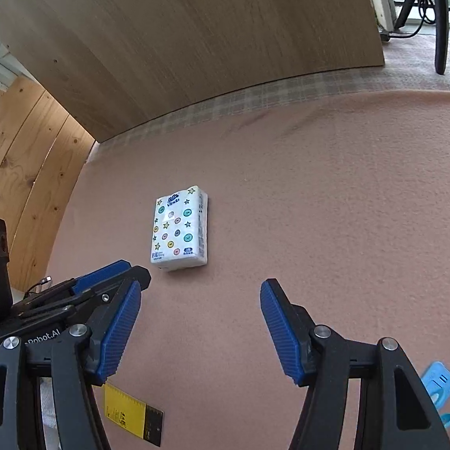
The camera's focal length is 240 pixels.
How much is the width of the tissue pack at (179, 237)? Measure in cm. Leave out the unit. 5.5
